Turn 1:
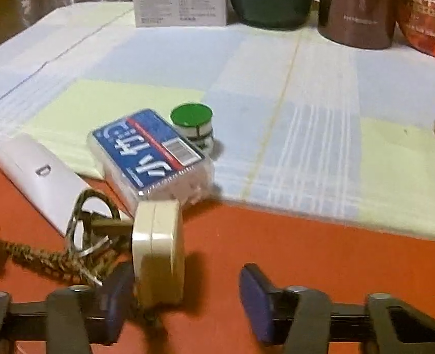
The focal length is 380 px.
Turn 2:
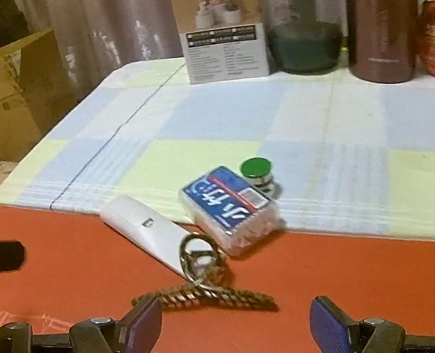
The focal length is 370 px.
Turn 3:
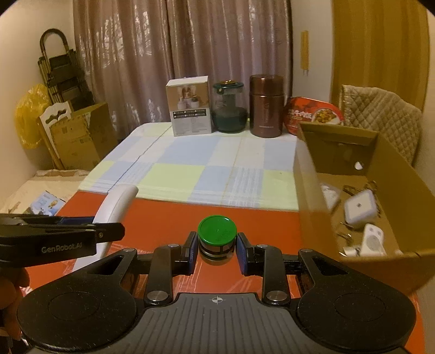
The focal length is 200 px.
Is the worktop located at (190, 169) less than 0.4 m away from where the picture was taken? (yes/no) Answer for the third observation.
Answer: No.
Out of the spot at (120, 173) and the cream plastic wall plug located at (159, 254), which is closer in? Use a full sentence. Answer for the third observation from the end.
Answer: Measured from the camera, the closer of the spot at (120, 173) and the cream plastic wall plug located at (159, 254) is the cream plastic wall plug located at (159, 254).
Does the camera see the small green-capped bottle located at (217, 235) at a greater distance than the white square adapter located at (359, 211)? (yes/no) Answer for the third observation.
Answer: No.
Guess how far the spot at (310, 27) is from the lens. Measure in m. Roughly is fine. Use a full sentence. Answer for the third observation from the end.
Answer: Along the camera's viewing axis, the spot at (310, 27) is 0.51 m out.
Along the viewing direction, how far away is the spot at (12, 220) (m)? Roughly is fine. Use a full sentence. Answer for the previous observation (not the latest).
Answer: The estimated depth of the spot at (12, 220) from the camera is 0.43 m.
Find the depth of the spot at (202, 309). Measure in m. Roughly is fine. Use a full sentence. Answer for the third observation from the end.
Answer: The spot at (202, 309) has a depth from the camera of 0.19 m.
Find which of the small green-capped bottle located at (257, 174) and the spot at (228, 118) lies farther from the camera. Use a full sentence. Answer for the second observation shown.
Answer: Of the small green-capped bottle located at (257, 174) and the spot at (228, 118), the one farther from the camera is the spot at (228, 118).
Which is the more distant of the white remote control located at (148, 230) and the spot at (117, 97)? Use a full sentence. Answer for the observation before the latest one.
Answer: Of the white remote control located at (148, 230) and the spot at (117, 97), the more distant from the viewpoint is the spot at (117, 97).
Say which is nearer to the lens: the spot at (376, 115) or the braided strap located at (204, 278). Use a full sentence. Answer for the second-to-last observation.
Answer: The nearer to the camera, of the spot at (376, 115) and the braided strap located at (204, 278), is the braided strap located at (204, 278).
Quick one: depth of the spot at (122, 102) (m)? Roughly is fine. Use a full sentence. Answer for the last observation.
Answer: The spot at (122, 102) is at a depth of 1.60 m.
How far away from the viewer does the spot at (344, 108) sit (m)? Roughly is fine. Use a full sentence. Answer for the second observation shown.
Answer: The spot at (344, 108) lies at roughly 0.48 m from the camera.
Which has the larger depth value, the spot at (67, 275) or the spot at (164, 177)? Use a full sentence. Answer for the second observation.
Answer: From the camera's viewpoint, the farther of the spot at (67, 275) and the spot at (164, 177) is the spot at (164, 177).
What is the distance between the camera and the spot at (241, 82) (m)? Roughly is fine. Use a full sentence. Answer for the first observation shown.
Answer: Judging by eye, the spot at (241, 82) is 0.38 m from the camera.
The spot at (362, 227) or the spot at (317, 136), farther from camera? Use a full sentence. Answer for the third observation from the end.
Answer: Between the spot at (362, 227) and the spot at (317, 136), the object deeper in the scene is the spot at (317, 136).
